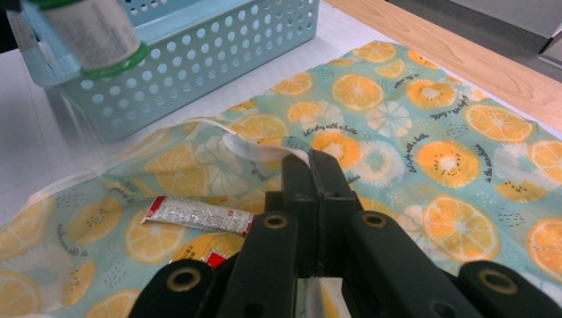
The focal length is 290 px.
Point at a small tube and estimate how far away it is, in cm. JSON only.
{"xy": [199, 215], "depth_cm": 21.0}
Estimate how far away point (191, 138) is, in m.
0.20
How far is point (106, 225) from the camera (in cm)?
22.9
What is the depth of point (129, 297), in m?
0.20
